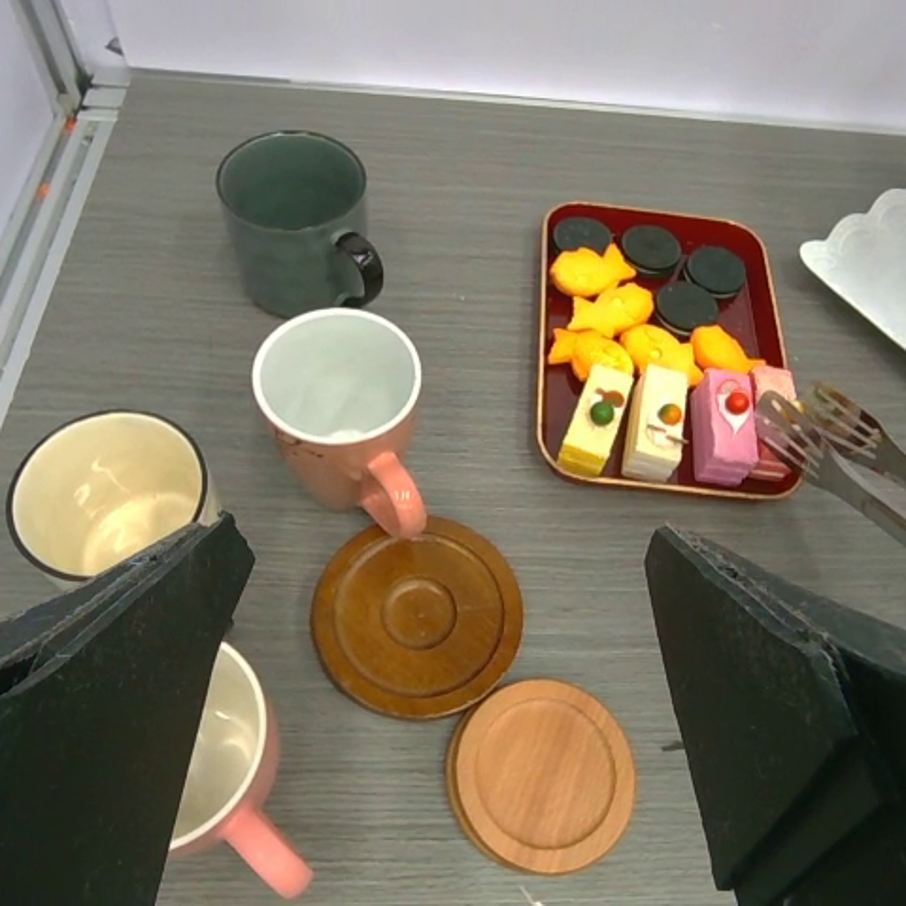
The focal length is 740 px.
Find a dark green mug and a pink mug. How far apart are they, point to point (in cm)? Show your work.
Dark green mug: pixel (293, 187), depth ≈ 48.7 cm
Pink mug: pixel (338, 369), depth ≈ 40.6 cm
Difference in the image plane ≈ 13.6 cm
Depth difference = 48.7 - 40.6 = 8.1 cm
Straight-line distance = sqrt(difference in the image plane^2 + depth difference^2) = sqrt(13.6^2 + 8.1^2) = 15.8 cm
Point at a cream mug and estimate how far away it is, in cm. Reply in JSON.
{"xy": [112, 482], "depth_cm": 38.1}
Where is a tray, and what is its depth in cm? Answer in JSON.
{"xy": [750, 316], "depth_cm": 53.3}
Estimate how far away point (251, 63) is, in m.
0.64
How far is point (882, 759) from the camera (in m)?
0.07
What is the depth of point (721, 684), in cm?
11.1
